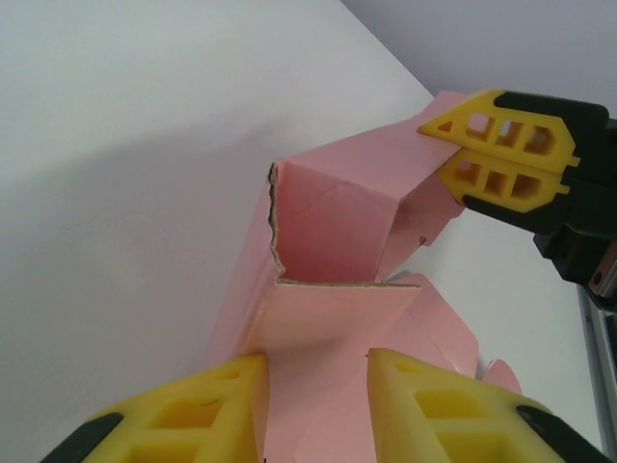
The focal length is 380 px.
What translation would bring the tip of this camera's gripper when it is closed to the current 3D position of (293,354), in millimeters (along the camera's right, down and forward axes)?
(-5, -3, 4)

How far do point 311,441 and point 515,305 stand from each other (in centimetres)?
28.5

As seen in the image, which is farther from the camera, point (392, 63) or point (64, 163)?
point (392, 63)

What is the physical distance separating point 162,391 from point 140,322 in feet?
0.34

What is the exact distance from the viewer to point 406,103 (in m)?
0.52

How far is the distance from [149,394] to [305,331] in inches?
1.46

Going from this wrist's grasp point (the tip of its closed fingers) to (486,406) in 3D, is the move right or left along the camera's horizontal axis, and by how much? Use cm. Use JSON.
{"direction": "right", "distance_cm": 2.9}

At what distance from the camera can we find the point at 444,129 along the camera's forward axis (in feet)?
0.53

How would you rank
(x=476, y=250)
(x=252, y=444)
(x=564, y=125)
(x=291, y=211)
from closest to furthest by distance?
(x=252, y=444), (x=291, y=211), (x=564, y=125), (x=476, y=250)

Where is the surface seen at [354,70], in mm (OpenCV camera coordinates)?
(61, -202, 475)

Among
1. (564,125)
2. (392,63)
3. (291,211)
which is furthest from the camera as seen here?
(392,63)

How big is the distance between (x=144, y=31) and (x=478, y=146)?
0.841ft

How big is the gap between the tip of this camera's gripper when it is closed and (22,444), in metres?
0.11

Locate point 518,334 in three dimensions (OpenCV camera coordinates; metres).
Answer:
(0.196, 0.095, 0.346)

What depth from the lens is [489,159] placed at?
0.518ft

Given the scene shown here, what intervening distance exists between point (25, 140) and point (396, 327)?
0.779 feet

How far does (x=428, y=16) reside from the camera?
57.4 centimetres

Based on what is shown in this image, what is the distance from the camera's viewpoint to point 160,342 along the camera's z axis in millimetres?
167

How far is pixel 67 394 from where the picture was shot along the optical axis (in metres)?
0.14

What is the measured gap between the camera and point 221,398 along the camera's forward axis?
0.07 meters

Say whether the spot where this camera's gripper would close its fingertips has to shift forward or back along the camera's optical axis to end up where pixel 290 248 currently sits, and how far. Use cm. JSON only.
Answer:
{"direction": "forward", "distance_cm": 2.1}

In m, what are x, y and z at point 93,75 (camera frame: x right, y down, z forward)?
(-0.130, -0.095, 0.229)

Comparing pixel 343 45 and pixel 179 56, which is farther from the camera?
pixel 343 45

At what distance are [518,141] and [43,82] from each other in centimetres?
24.1

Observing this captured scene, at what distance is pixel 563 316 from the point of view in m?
0.42

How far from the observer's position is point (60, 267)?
160 millimetres

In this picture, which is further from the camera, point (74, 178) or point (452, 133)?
point (74, 178)
